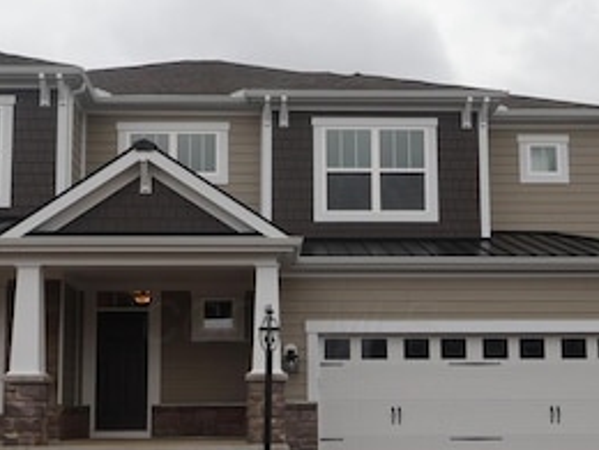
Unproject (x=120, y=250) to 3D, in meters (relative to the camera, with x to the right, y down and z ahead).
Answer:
(-2.35, 0.35, 10.57)

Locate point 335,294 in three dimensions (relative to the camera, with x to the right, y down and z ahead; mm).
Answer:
(518, 1021, 11688)

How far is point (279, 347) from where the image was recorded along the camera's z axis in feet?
36.8

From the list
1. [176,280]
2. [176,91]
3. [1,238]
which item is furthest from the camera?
[176,91]

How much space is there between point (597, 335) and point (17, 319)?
8259mm

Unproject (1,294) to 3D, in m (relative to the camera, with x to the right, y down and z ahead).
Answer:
(-4.64, 1.08, 12.38)

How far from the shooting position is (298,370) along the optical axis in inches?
446

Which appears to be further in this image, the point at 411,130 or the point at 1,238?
the point at 411,130

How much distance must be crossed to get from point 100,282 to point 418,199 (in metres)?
5.46

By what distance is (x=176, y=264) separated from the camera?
35.3ft

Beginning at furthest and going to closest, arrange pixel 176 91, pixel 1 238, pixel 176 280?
pixel 176 91, pixel 176 280, pixel 1 238

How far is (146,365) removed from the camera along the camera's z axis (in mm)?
12582

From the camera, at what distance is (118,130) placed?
14.3 m

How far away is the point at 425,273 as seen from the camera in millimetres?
11740

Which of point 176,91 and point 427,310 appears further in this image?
point 176,91

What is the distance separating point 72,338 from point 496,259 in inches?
257

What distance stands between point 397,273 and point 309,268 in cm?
128

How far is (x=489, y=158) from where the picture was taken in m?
14.5

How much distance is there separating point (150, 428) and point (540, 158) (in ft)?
27.2

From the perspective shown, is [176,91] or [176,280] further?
[176,91]

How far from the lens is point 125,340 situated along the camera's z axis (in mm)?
12704

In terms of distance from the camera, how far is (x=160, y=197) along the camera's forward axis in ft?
36.7

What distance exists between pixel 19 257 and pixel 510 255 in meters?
6.94
